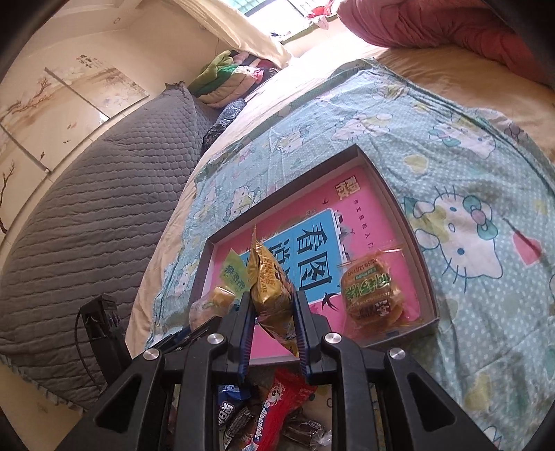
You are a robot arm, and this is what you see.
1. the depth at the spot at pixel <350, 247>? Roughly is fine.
20 centimetres
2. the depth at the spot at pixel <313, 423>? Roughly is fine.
12 centimetres
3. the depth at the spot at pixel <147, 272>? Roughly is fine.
61 centimetres
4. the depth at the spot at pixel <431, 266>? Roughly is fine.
14 centimetres
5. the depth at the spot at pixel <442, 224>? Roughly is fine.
15 centimetres
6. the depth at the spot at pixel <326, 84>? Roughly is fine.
47 centimetres
